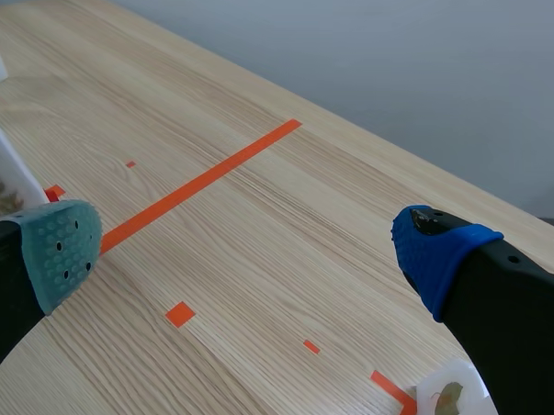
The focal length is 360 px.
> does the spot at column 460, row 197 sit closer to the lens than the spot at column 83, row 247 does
no
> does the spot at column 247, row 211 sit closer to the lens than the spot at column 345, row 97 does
yes
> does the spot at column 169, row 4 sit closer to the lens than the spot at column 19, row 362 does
no
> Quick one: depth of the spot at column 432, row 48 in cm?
92.7 cm
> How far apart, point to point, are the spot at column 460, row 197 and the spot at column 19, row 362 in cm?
50.6 cm
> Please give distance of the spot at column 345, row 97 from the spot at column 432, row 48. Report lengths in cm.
25.6 cm
